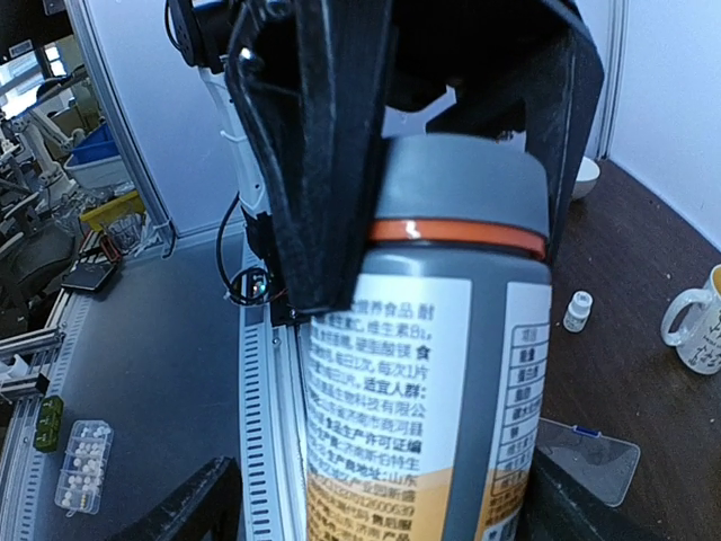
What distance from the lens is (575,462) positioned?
12.13 inches

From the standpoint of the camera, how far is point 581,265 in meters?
0.524

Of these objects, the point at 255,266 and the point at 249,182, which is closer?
the point at 249,182

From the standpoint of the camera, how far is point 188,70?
0.533 metres

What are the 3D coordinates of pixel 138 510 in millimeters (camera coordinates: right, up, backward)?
(-264, -280, -326)

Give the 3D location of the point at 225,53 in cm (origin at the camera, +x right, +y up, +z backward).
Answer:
(-13.9, 21.2, -32.1)

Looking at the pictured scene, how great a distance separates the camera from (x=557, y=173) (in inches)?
3.40

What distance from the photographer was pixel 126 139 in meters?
0.564

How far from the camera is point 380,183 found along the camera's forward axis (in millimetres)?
64

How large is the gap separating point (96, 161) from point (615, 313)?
105.0 cm

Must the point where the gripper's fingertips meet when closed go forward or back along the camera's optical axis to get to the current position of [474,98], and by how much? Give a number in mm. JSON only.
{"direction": "forward", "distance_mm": 25}

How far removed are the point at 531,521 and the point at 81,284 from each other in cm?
83.9

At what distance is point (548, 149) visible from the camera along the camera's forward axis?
0.293 ft

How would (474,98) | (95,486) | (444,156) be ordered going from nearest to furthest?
(444,156), (474,98), (95,486)

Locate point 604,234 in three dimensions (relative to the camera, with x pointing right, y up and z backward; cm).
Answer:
(40.9, 5.6, -56.8)

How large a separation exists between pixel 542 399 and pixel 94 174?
0.981 m

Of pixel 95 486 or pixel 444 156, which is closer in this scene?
pixel 444 156

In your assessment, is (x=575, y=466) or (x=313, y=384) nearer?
(x=313, y=384)

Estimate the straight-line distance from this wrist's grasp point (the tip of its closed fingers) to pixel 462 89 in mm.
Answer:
126

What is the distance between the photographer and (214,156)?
0.642m

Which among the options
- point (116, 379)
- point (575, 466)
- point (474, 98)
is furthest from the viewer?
point (116, 379)

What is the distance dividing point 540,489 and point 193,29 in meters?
0.405

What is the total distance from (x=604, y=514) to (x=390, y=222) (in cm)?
7.0

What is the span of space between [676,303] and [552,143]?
0.404 meters

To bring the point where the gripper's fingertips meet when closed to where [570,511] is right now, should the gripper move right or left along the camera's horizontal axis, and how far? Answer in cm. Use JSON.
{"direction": "right", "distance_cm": 3.8}

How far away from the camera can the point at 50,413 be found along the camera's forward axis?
402 millimetres

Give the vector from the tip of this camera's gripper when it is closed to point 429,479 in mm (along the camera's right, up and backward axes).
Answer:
(9, 19, 35)
